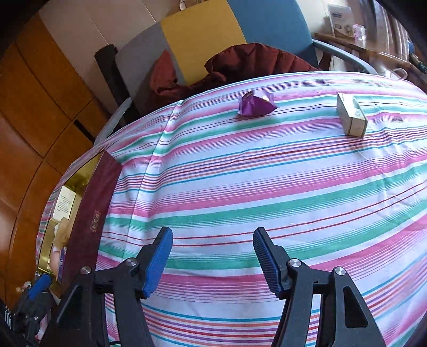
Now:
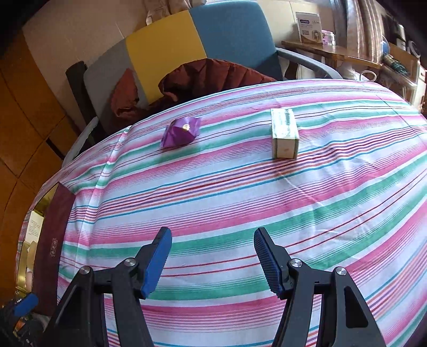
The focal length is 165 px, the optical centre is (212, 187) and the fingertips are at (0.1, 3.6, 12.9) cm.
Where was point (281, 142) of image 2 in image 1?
[355, 121]
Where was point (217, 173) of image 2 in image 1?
[304, 142]
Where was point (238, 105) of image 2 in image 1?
[300, 87]
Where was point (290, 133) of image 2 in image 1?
[360, 115]
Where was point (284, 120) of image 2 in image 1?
[352, 104]
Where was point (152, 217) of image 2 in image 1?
[245, 179]
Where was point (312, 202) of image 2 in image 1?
[381, 173]
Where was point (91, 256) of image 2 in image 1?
[154, 228]
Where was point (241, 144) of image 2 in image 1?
[316, 120]
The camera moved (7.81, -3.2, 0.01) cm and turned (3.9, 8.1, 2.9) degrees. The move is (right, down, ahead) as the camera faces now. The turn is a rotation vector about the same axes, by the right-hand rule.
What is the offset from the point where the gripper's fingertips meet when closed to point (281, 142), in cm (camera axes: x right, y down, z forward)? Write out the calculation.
Same point in image 1: (355, 121)
Lens distortion: too large to triangulate
Depth by eye ≈ 16.2 cm
Right of the camera ≈ 7.5 cm
Down from the camera ≈ -4.8 cm
Offset = (right, down, depth) − fingertips = (7.5, -4.8, 16.2) − (0.1, 3.6, 12.9) = (7.4, -8.4, 3.3) cm
Is that point where the fingertips would close? no
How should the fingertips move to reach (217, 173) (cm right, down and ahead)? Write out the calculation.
Same point in image 1: (304, 142)
Lens distortion: too large to triangulate
Depth by eye ≈ 19.1 cm
Right of the camera = (x − centre x) × depth / focal length = (217 − 212) × 19.1 / 165 = 0.6 cm
Down from the camera = (y − centre y) × depth / focal length = (173 − 187) × 19.1 / 165 = -1.6 cm
Offset = (right, down, depth) − fingertips = (0.6, -1.6, 19.1) − (0.1, 3.6, 12.9) = (0.5, -5.2, 6.2) cm
Is that point where the fingertips would close? no
